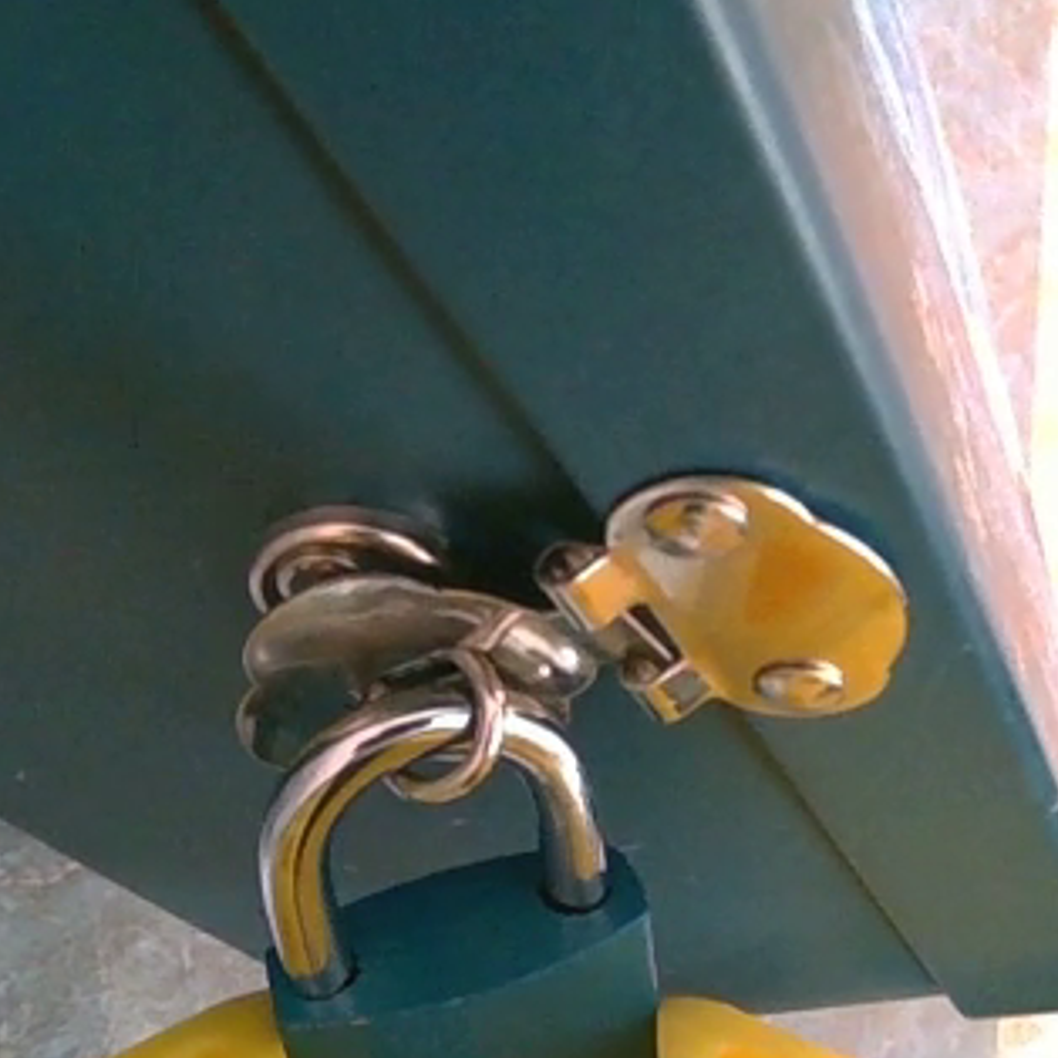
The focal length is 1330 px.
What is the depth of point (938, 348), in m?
0.07
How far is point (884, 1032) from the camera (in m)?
0.41
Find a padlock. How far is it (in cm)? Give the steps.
Position in the image: (466, 1019)
Edges: (274, 1009), (647, 915)
Size in pixels = sqrt((647 - 274)**2 + (1009 - 915)**2) = 385 px
True size ~ 2.3 cm
Distance = focal length * true size / size in pixels = 1330 * 2.3 / 385 = 7.9 cm
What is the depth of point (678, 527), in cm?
6.6
